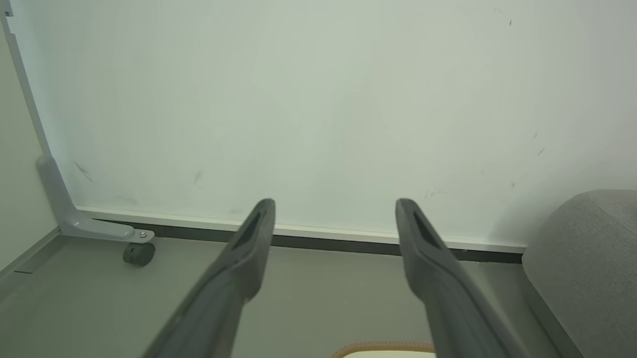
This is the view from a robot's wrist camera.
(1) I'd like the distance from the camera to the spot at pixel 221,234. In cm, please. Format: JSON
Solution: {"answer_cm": 77.9}
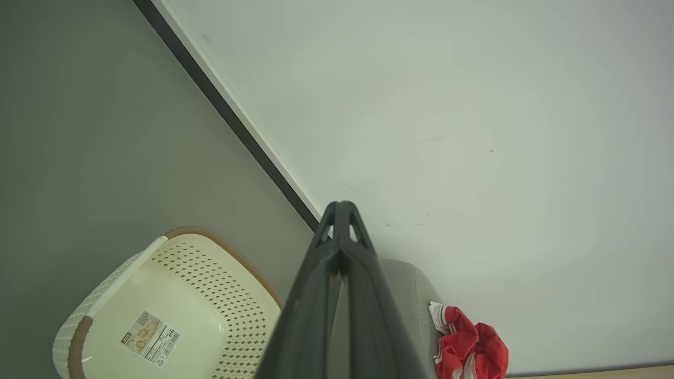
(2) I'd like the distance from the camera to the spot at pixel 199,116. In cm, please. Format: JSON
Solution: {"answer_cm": 61.0}
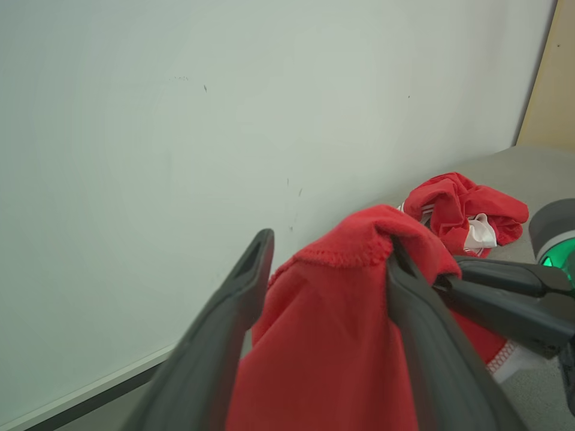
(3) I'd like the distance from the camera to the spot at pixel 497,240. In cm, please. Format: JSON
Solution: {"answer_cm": 47.4}
